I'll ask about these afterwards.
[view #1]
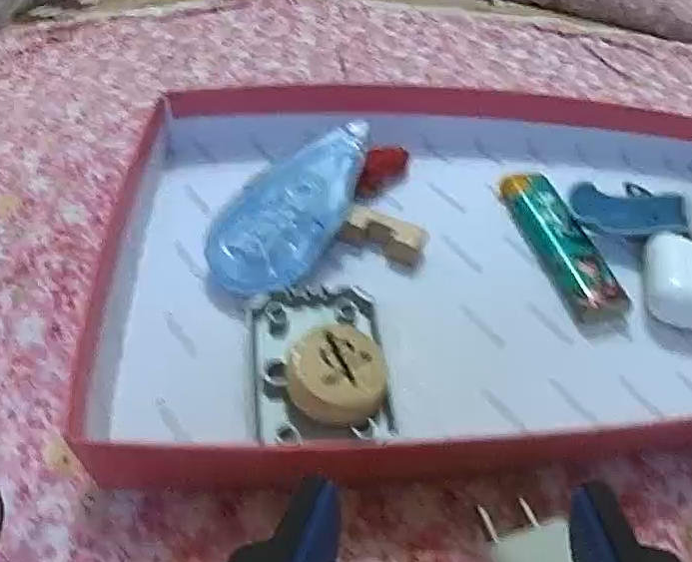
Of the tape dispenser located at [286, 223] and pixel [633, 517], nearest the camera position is pixel [633, 517].
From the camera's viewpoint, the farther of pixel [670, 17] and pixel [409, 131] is pixel [670, 17].
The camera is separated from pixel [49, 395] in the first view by 19.1 cm.
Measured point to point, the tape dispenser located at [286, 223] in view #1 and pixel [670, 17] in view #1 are 62.5 cm apart.
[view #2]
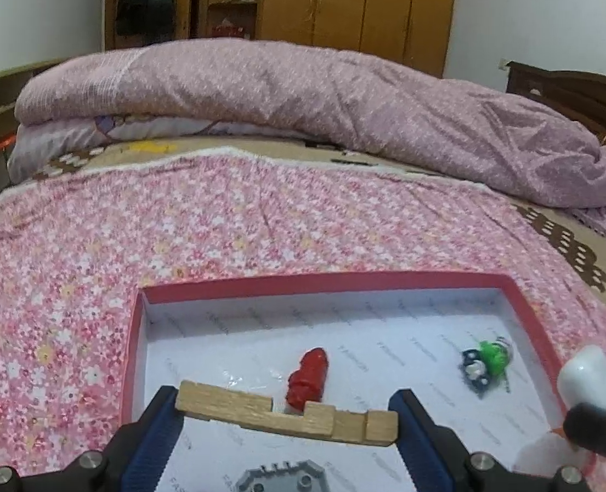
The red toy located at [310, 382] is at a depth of 16.6 cm.
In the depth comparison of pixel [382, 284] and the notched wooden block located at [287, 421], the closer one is the notched wooden block located at [287, 421].
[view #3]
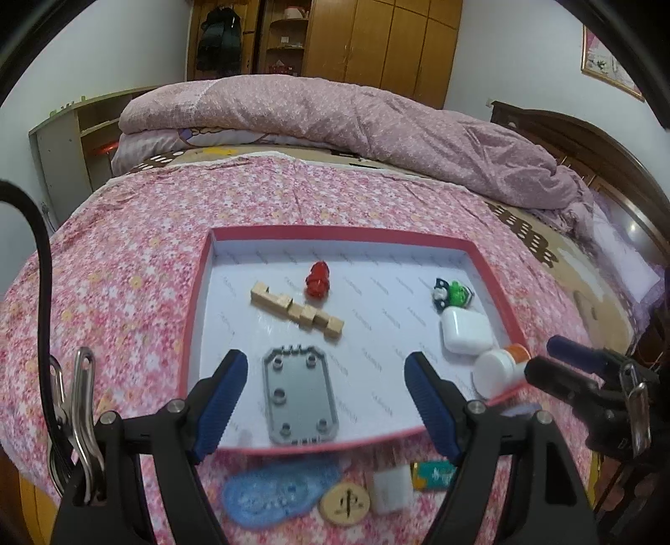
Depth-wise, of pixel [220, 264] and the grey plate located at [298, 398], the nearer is the grey plate located at [298, 398].
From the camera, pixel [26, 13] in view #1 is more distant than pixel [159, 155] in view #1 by 40.4 cm.
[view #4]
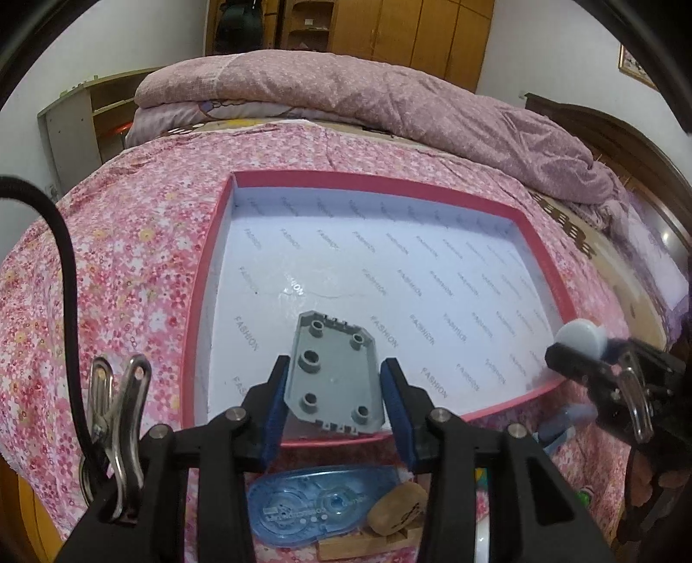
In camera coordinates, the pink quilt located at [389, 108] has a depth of 52.6 cm.
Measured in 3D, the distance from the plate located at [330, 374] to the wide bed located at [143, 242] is 17.5 cm.
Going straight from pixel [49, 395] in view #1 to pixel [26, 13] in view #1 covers 69.1 cm.
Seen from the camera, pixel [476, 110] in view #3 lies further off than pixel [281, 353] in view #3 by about 158.4 cm.
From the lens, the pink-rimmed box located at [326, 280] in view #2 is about 21.3 cm away.
